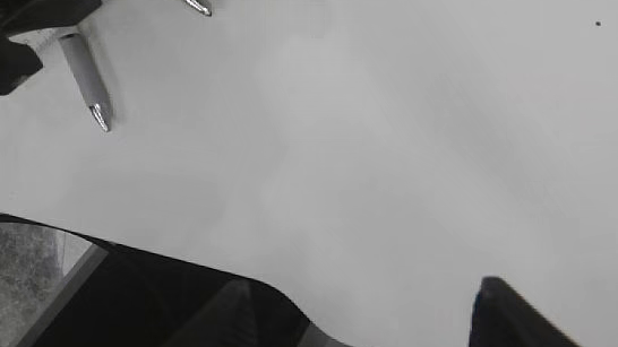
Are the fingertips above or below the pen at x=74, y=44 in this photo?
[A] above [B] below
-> B
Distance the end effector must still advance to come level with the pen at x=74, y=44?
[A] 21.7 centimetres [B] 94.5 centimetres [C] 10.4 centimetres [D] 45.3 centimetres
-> A
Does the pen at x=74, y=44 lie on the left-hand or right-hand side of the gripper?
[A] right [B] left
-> B
